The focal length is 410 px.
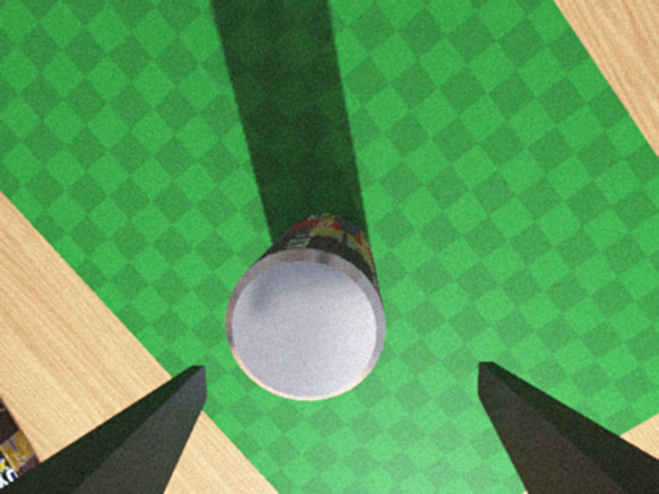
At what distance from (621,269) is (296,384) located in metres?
0.235

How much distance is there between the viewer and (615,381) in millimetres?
288

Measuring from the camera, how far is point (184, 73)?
26.3cm

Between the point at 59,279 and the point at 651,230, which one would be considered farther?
the point at 59,279

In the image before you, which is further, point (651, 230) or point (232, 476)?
point (232, 476)

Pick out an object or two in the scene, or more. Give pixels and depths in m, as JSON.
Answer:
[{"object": "can", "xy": [309, 311], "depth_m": 0.162}]

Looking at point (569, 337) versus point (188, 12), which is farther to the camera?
point (569, 337)

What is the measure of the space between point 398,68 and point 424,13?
3.4cm

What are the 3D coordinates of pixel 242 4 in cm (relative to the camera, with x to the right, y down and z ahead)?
(-5.4, -15.0, 25.3)

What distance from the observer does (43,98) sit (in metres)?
0.272

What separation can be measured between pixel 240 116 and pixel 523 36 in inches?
7.14

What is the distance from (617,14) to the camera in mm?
242

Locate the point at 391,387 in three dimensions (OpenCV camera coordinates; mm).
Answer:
(46, 103, 299)

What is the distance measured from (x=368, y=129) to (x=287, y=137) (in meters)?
0.053

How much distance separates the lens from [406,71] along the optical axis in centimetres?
25.5

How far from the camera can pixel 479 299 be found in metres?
0.282

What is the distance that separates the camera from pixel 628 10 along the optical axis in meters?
0.242

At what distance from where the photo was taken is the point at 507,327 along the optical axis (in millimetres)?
285
